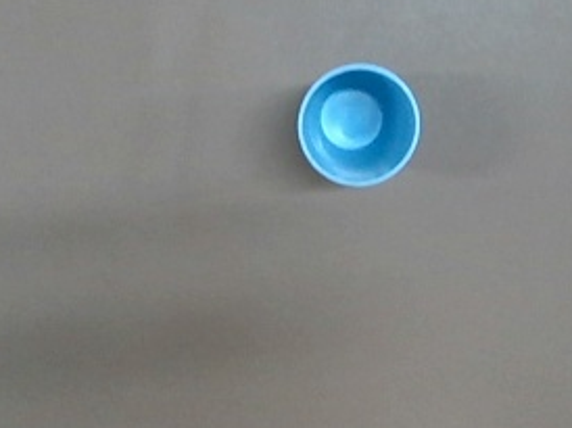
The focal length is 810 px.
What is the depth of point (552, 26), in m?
0.616
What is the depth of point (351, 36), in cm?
62.0
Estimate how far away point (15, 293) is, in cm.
65.1
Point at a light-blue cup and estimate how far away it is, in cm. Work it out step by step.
Position in the image: (360, 122)
Opposite edges: (360, 63), (360, 186)
Apparent span = 186 - 63 = 123 px
Actual span ≈ 8.2 cm
Depth = focal length · actual span / apparent span = 810 · 8.2 / 123 = 54.0 cm
